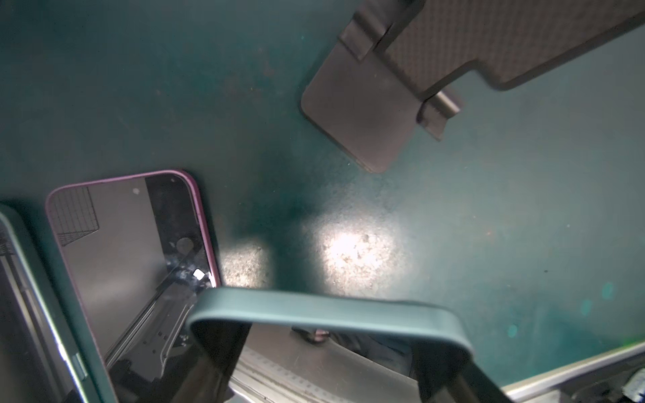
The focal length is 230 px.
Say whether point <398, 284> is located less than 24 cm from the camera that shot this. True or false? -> True
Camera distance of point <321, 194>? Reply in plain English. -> That's 15.1 cm.
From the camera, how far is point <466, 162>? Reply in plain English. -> Somewhere near 17.1 cm.
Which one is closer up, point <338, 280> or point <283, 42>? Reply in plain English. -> Should be point <283, 42>.
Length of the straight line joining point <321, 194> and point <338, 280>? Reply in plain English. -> Somewhere around 6.1 cm.
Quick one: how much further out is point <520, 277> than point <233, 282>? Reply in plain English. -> 5.1 cm, approximately.
